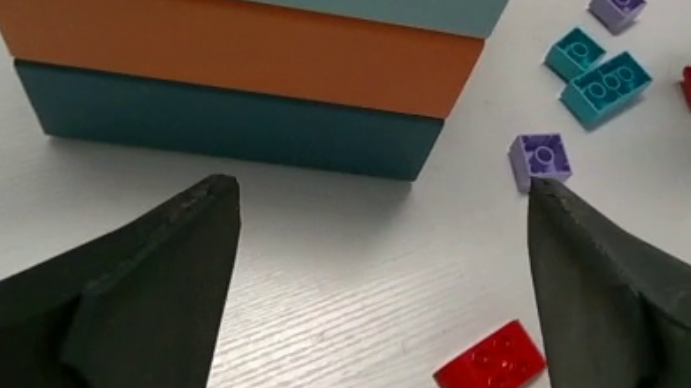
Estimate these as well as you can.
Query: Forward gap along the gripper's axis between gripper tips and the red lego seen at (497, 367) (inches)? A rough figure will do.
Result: 2 inches
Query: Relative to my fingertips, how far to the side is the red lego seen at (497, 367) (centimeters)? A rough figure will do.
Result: right 6 centimeters
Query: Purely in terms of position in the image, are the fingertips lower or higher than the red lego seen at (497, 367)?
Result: higher
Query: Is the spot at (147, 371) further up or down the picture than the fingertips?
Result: down
